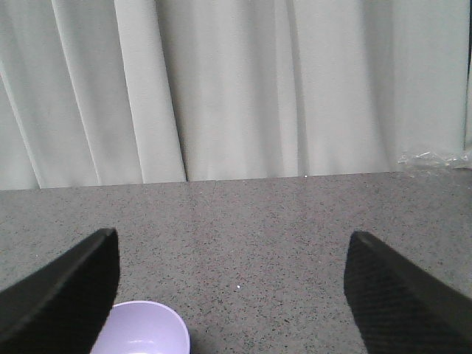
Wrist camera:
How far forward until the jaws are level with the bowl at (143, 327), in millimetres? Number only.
210
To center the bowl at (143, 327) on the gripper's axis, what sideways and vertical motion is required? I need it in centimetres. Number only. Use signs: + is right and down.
[-9.7, 23.6]
